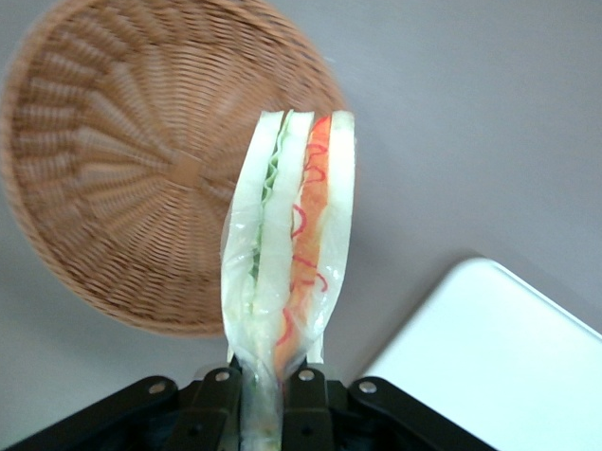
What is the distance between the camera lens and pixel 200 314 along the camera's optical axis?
34.2cm

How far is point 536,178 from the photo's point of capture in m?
0.34

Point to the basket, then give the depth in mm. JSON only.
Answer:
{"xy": [121, 188], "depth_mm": 346}

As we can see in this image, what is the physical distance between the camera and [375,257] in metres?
0.37

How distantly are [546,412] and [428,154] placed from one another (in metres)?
0.32

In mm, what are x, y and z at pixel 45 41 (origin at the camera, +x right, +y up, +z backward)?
(-191, 138, -276)

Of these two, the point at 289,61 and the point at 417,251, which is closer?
the point at 289,61

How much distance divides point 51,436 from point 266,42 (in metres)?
0.27

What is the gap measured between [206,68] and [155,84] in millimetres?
48

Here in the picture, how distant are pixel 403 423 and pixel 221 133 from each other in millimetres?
289

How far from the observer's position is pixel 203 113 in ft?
1.07

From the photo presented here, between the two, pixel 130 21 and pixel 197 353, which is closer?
pixel 130 21

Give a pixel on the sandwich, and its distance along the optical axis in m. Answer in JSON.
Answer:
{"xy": [289, 240], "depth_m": 0.141}

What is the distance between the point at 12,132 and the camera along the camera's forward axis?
296mm

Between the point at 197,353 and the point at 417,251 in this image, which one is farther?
the point at 197,353

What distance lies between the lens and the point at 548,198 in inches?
13.54

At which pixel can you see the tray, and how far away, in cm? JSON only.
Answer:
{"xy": [501, 368], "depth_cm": 38.8}

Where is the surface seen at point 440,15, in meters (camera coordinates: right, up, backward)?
(0.118, 0.178, -0.311)

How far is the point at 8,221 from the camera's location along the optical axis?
14.65 inches

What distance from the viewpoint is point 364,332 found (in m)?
0.39
